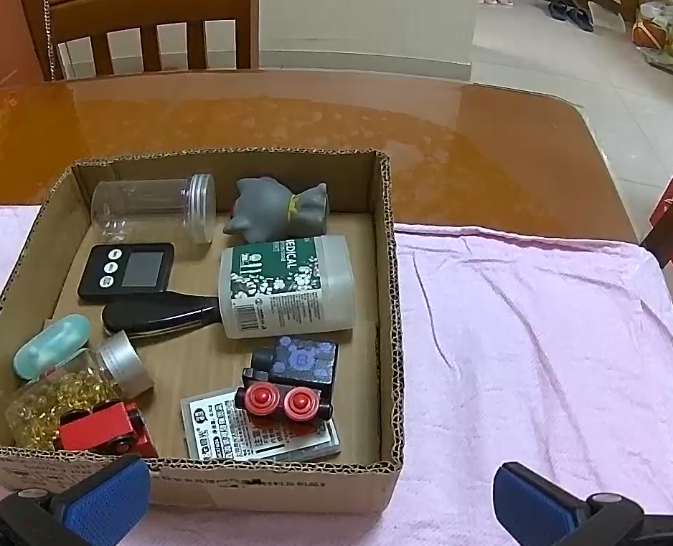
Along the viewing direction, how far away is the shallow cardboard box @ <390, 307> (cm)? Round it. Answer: Approx. 29 centimeters.
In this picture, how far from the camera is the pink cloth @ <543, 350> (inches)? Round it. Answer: Approx. 14 inches.
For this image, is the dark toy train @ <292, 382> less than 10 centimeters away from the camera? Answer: Nope.
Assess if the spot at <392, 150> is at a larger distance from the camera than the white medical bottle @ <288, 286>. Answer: Yep.
